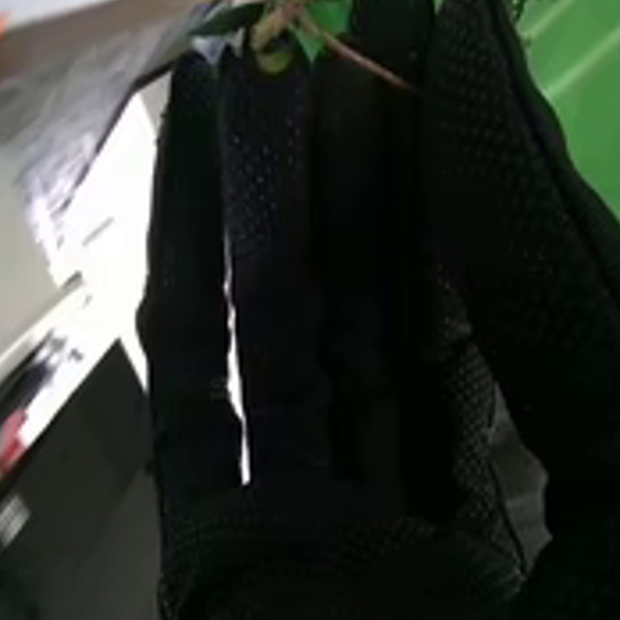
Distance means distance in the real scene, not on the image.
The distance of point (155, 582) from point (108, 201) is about 240.0 cm.
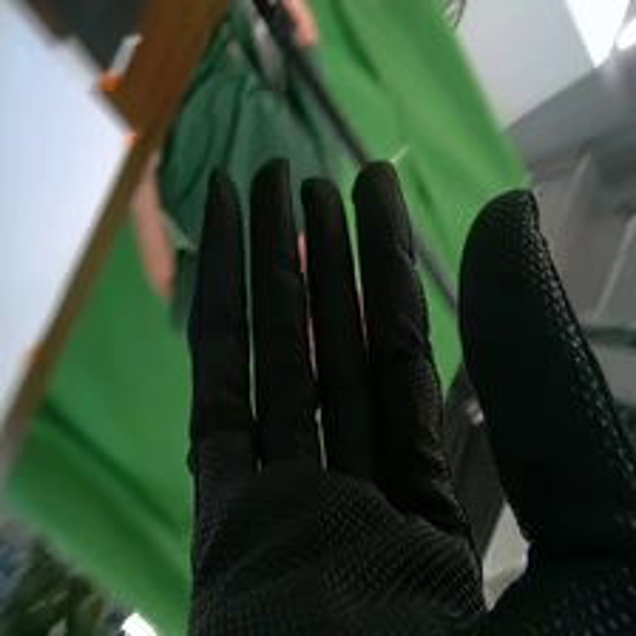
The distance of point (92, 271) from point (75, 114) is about 13.7 cm.
